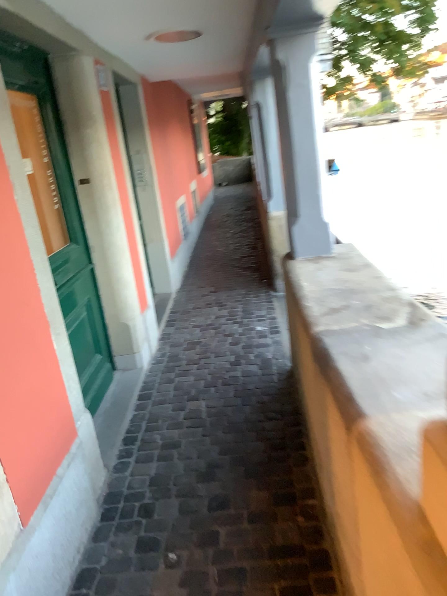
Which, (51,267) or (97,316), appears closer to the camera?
(51,267)

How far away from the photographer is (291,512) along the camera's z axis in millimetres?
1890

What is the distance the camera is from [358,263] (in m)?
2.37

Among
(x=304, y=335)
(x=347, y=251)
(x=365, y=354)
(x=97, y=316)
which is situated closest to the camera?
(x=365, y=354)

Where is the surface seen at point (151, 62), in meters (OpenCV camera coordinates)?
(-0.57, -1.83, 3.97)

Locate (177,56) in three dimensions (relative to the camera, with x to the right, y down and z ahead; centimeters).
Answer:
(-35, -179, 378)

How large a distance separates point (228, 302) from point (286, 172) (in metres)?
2.04

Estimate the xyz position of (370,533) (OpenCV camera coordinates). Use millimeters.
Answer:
(326, 533, 1095)

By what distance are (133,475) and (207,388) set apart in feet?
2.63

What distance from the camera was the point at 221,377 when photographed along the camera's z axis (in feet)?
10.0

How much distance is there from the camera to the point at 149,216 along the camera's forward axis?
180 inches

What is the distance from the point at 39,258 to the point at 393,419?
4.31ft

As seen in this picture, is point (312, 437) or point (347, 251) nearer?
point (312, 437)

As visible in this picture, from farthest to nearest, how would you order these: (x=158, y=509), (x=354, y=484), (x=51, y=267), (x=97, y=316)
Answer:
1. (x=97, y=316)
2. (x=51, y=267)
3. (x=158, y=509)
4. (x=354, y=484)

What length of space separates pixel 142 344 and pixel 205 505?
1.50m

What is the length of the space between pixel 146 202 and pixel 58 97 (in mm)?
1802

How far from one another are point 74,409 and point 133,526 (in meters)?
0.51

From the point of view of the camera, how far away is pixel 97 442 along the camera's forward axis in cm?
243

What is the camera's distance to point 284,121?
2.47 meters

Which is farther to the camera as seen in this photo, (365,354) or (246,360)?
(246,360)

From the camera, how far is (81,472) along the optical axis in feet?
6.38

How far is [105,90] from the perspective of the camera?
3.04 meters

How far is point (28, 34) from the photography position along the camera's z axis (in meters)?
2.37
